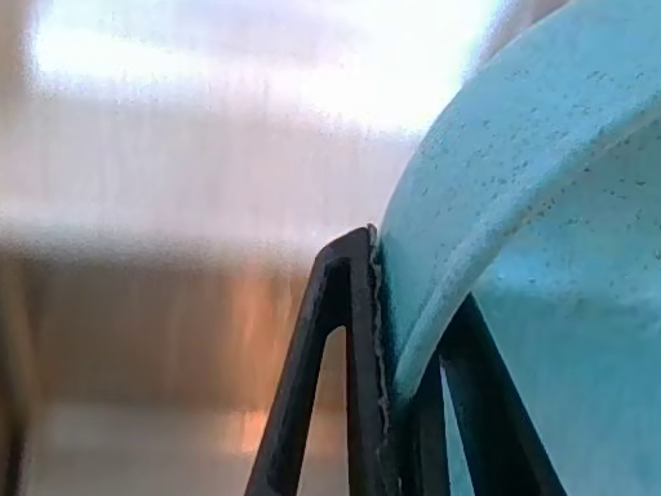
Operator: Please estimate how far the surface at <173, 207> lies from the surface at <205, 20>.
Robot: Close to 3.9 in.
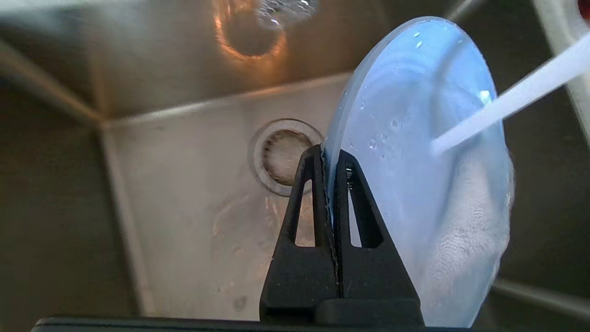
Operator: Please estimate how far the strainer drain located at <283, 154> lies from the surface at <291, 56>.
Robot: Close to 5.4 in.
